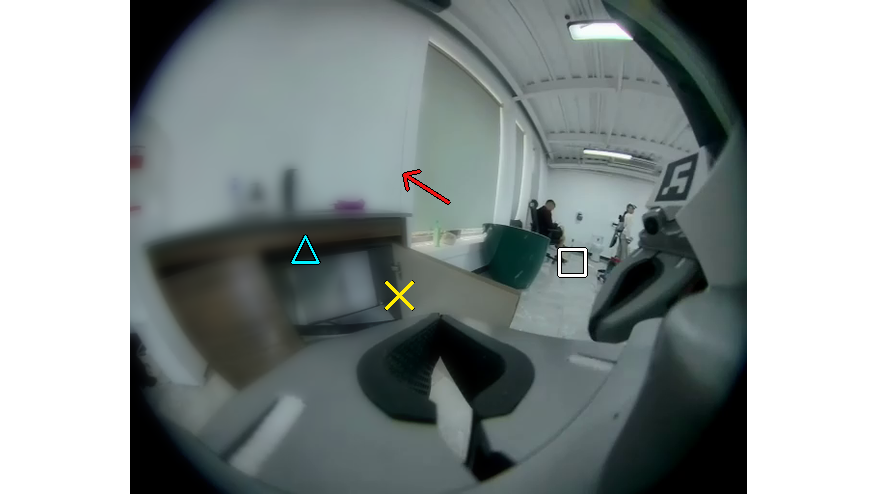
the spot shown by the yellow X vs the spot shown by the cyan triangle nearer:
The spot shown by the cyan triangle.
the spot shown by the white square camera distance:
270.2 cm.
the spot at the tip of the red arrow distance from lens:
87.1 cm.
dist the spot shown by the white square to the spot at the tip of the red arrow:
395.7 cm.
